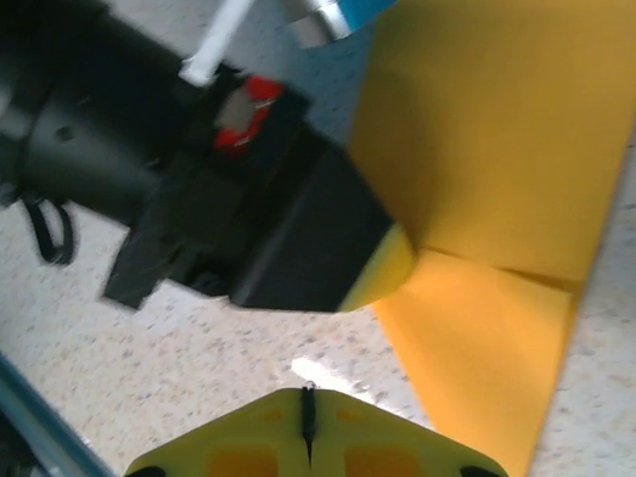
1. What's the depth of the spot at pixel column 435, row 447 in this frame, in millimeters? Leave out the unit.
68
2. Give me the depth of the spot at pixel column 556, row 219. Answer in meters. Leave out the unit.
0.163
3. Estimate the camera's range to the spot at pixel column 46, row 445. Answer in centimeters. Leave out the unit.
31.4
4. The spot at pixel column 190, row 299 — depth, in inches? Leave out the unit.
9.9
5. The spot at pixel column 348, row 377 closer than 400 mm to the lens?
yes
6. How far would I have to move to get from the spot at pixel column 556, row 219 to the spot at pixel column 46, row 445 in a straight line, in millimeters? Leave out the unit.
338
